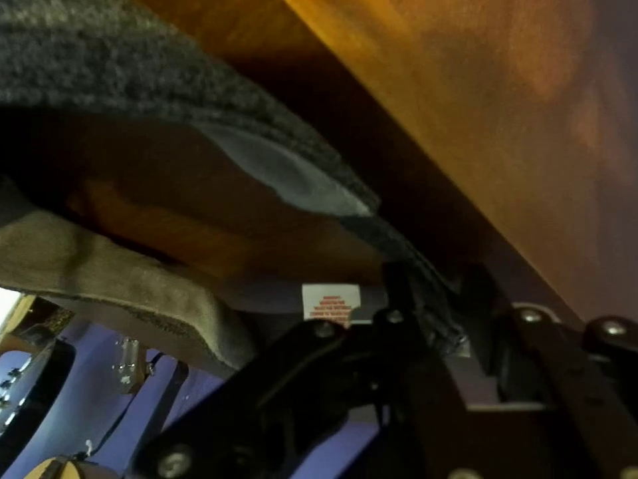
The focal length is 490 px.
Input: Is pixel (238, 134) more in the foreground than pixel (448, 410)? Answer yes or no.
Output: No.
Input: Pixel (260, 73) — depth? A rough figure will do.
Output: It's about 5 in away.
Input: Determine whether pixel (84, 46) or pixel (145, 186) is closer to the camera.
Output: Pixel (84, 46) sits closer.
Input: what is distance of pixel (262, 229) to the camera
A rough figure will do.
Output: 7 in or so.
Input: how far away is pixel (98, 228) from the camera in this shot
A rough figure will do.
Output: I'd say 8 in.
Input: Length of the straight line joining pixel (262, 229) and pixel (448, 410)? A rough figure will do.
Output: Roughly 4 in.
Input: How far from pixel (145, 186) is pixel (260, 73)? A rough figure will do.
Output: The distance is about 3 in.
